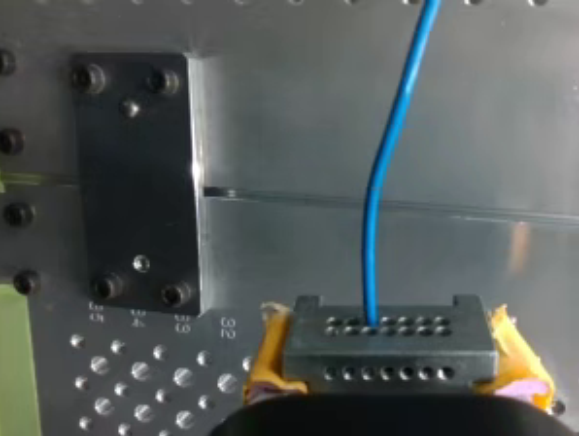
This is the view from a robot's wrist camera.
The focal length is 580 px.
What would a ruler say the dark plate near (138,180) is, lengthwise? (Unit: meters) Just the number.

0.097

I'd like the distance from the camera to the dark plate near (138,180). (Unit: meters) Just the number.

0.225

